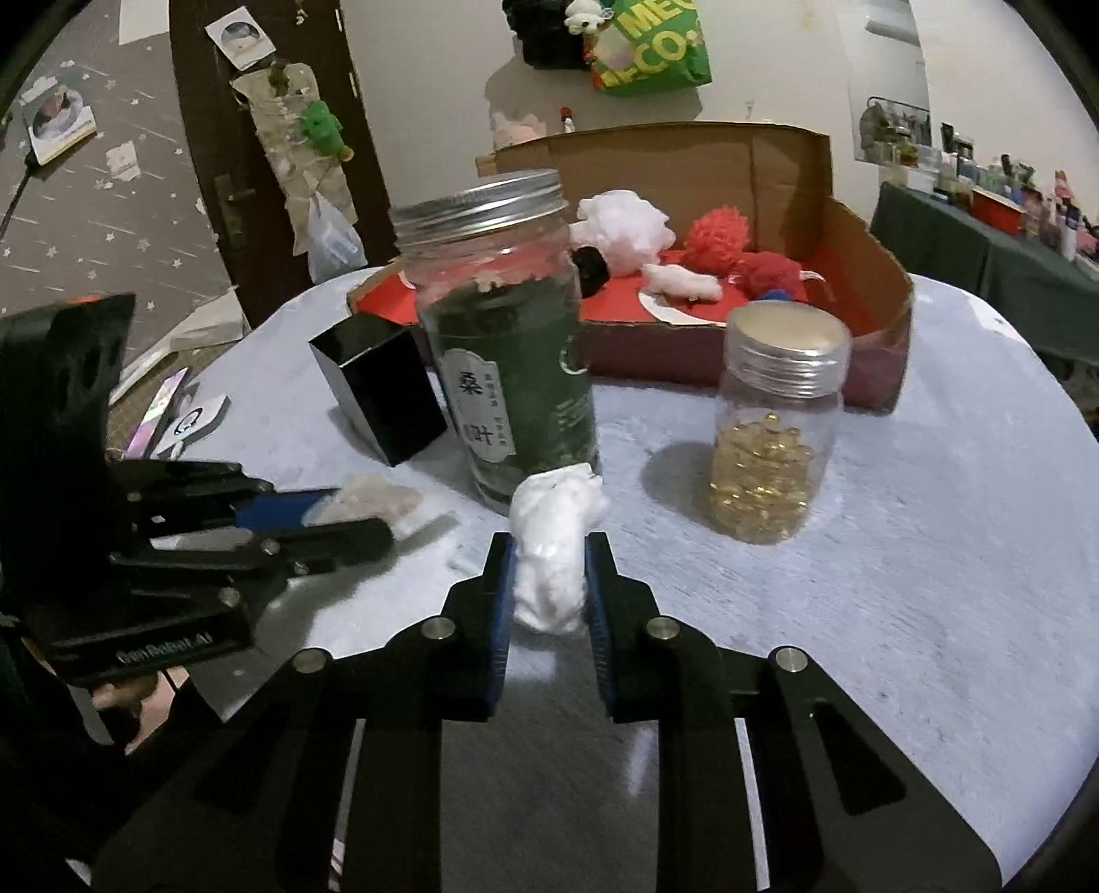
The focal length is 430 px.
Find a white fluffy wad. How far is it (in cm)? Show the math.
Position in the image: (558, 507)
Edges: (532, 629), (567, 466)
Size in the image = √((567 - 532)² + (629 - 466)²) = 167 px
True size ≈ 4.9 cm
Depth = focal length · true size / size in the image = 430 · 4.9 / 167 = 12.6 cm
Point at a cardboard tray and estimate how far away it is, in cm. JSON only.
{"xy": [773, 172], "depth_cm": 30.4}
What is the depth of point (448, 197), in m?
0.099
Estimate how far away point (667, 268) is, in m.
0.299
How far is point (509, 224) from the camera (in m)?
0.106
